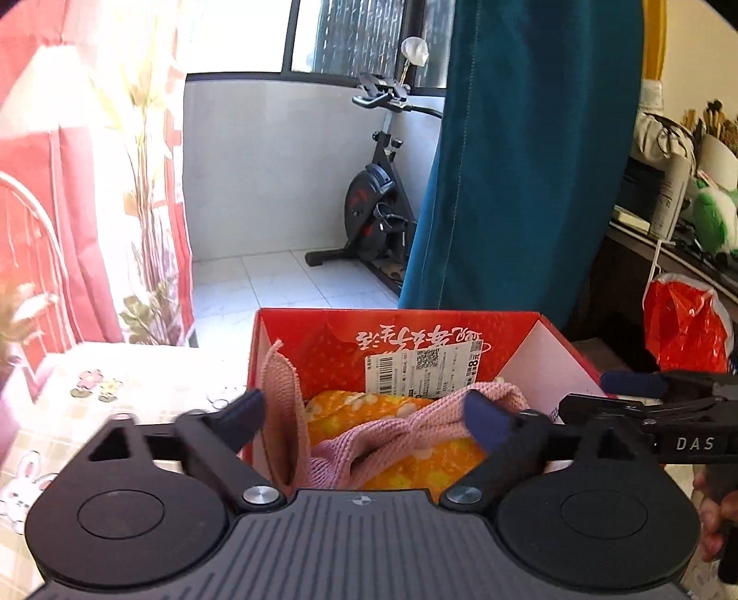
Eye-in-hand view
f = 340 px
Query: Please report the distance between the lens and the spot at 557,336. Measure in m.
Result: around 0.325 m
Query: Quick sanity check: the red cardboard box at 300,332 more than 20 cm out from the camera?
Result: yep
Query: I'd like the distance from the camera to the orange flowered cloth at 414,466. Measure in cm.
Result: around 26.3 cm
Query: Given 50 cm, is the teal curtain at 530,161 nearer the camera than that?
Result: yep
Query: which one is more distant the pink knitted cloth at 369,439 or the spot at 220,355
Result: the spot at 220,355
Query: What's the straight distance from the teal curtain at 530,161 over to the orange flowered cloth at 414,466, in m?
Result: around 0.359 m
